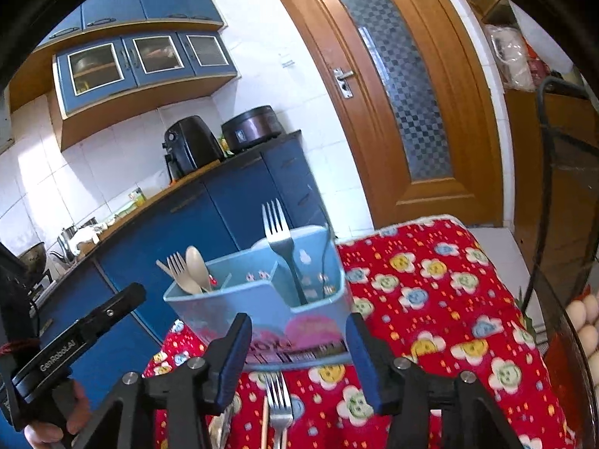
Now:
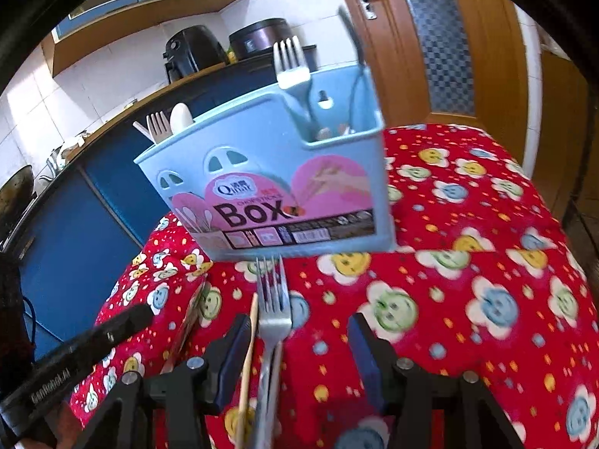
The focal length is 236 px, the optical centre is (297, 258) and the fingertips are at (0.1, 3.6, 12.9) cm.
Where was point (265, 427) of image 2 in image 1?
out of view
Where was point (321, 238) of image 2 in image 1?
[309, 358]
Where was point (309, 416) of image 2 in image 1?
out of view
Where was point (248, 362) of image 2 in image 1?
[264, 441]
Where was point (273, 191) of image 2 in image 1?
[272, 335]
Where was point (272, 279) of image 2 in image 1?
[276, 386]
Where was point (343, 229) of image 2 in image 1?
[323, 352]
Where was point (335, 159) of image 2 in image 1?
[313, 316]
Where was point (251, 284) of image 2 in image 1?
[262, 390]
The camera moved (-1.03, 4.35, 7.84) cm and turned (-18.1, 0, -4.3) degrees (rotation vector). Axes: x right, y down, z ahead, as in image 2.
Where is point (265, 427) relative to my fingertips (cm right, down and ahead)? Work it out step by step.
Same point in image 1: out of view, so can't triangulate
Depth ≈ 11.6 cm
Right of the camera ≈ -2.0 cm
Down from the camera ≈ 10.3 cm
Offset = (right, down, depth) − fingertips = (-2.0, 10.3, 11.6) − (0.1, 3.6, 12.9) = (-2.1, 6.7, -1.3) cm
Between the fingers? no
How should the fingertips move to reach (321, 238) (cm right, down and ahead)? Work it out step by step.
Same point in image 1: (309, 358)
Lens distortion: too large to triangulate
Depth ≈ 17.5 cm
Right of the camera = (x − centre x) × depth / focal length = (321 − 297) × 17.5 / 236 = 1.8 cm
Down from the camera = (y − centre y) × depth / focal length = (238 − 258) × 17.5 / 236 = -1.5 cm
Offset = (right, down, depth) − fingertips = (1.8, -1.5, 17.5) − (0.1, 3.6, 12.9) = (1.7, -5.1, 4.6) cm
Between the fingers? no
